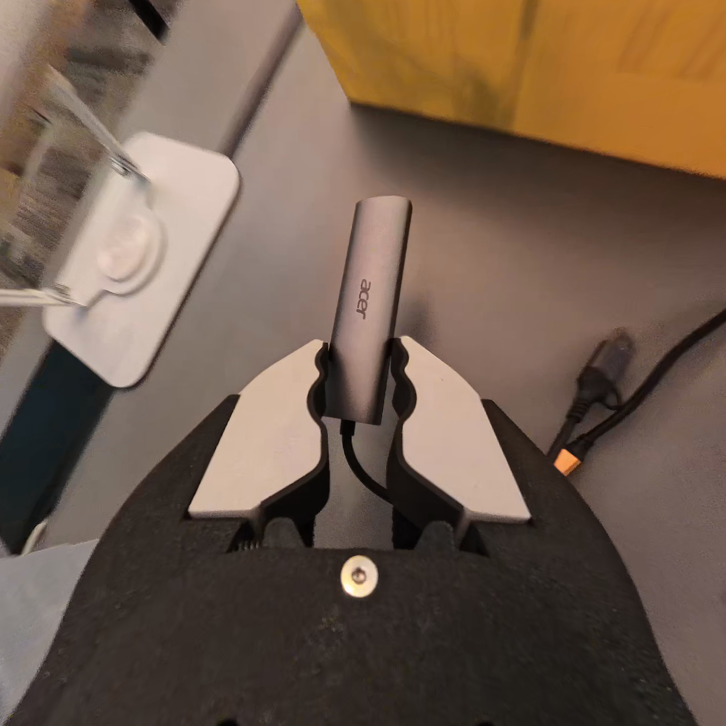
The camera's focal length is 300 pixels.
[request] Can you see whether the grey hub located at <369, 310> or pixel <295, 490> is farther from the camera?
[reply] grey hub located at <369, 310>
[request] Estimate depth: pixel <299, 270>. In cm, please. Digits only.
[reply] 23.5
[request] How much greater is the camera distance to pixel <228, 286> than to pixel <621, 67>, in cm? Digits only.
[reply] 11.9
[request] For this photo, is pixel <128, 682> or pixel <6, 281> closer to the camera?
[reply] pixel <128, 682>
[request] Camera-to-pixel <524, 510> range, in cm? Digits only.
[reply] 6.4
[request] I'm wondering how far the grey hub located at <369, 310> is from pixel <295, 490>. In cm, please. Digits only.
[reply] 8.7
[request] Length of the straight line joining pixel <6, 281> and pixel <621, 67>, in cm? Digits only.
[reply] 263.2
